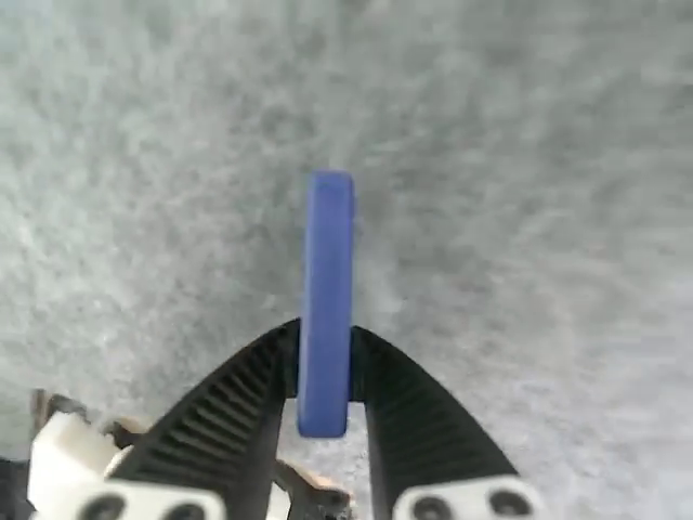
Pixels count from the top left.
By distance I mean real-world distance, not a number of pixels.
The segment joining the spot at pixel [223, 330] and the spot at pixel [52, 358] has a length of 7.1 cm.
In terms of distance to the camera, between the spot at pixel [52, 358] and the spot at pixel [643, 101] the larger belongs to the spot at pixel [52, 358].
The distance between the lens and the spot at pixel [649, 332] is 13.2 cm.
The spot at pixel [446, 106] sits 10.7 cm from the camera.
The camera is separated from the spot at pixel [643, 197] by 11.2 cm.
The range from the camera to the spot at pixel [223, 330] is 15.8 cm.
